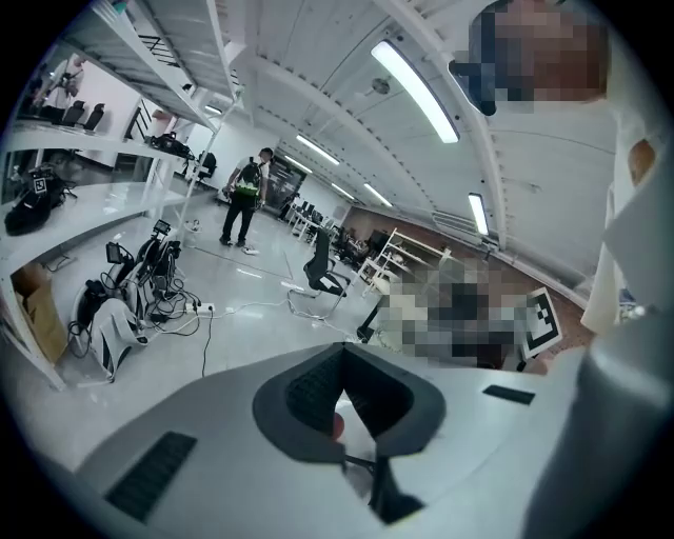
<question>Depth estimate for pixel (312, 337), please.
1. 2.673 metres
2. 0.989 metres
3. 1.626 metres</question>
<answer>3</answer>
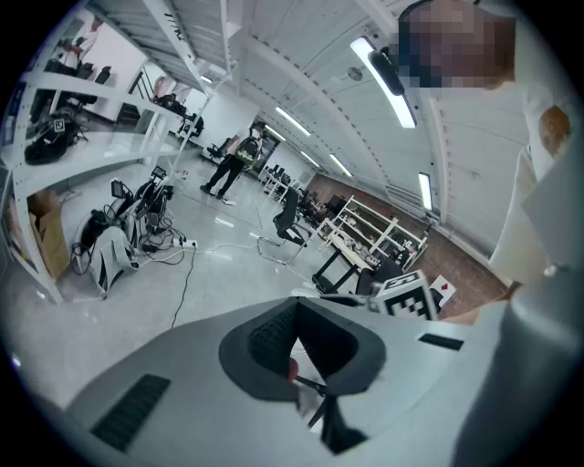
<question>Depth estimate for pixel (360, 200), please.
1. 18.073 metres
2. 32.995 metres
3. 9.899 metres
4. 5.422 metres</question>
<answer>4</answer>
